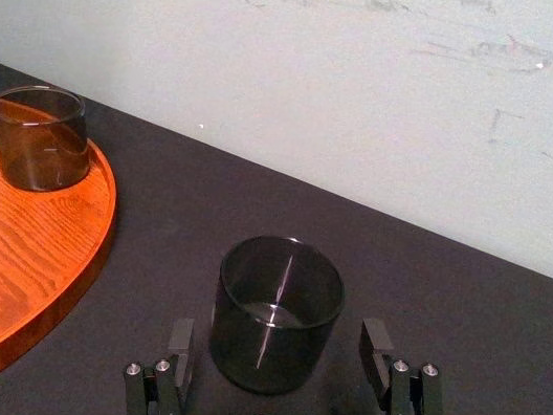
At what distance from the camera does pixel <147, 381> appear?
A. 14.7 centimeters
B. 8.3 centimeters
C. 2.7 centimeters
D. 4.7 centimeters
A
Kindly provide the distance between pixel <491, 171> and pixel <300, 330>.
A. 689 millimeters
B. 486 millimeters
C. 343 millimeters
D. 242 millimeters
D
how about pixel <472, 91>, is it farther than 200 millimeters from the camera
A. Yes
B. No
A
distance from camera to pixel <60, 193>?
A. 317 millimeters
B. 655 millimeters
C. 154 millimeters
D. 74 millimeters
A
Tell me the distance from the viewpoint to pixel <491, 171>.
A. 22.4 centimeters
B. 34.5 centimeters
B
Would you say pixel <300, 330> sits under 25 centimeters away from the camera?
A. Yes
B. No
A
